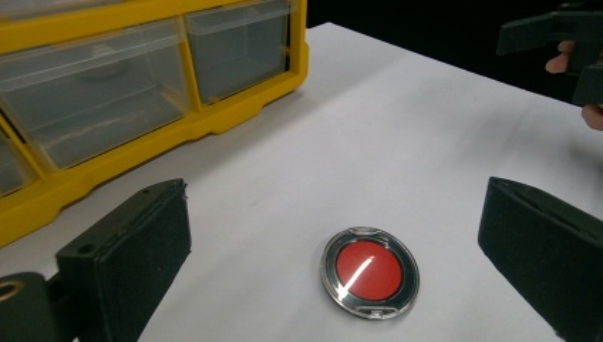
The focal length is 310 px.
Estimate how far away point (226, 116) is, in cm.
28.6
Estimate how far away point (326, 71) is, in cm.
40.0
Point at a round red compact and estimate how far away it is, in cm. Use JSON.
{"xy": [369, 270], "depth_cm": 19.3}
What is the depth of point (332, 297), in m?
0.181
